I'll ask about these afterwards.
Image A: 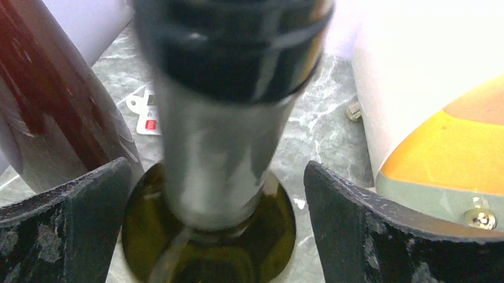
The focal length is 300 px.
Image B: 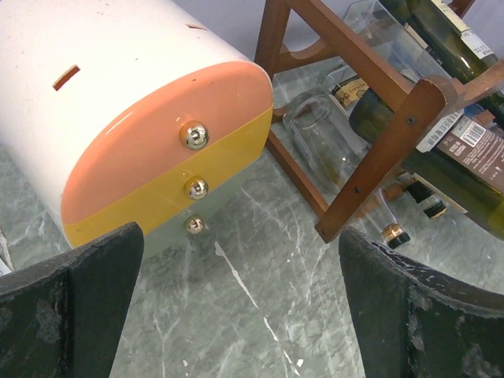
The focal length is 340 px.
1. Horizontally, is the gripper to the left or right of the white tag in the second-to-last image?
right
